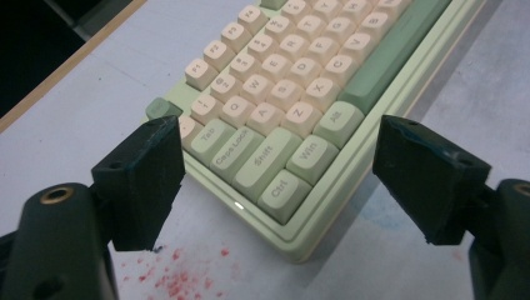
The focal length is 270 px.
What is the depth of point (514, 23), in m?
0.162
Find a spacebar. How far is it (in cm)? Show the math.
Position in the image: (374, 76)
Edges: (382, 40), (407, 59)
Span in the image = sqrt((407 - 382)**2 + (59 - 40)**2) = 31 px
Physical span ~ 1.7 cm
Depth = focal length * physical span / span in the image = 270 * 1.7 / 31 = 14.8 cm
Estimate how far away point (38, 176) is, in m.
0.251
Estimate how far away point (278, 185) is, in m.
0.129
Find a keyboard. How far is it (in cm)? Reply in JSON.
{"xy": [315, 65], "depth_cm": 15.9}
